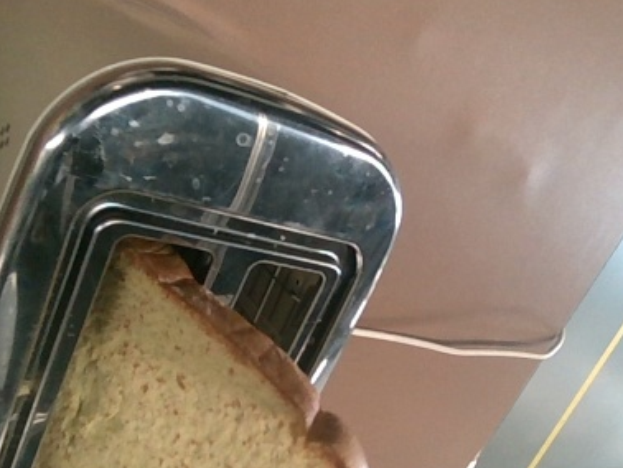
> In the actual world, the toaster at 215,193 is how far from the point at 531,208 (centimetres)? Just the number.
48.0
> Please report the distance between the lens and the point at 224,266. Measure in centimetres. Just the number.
23.3
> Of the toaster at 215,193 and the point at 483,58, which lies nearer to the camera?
toaster at 215,193
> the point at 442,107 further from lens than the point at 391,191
yes
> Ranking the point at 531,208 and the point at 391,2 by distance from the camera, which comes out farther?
point at 531,208
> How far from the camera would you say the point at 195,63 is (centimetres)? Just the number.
20.8
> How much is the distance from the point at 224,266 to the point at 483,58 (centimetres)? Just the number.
34.9
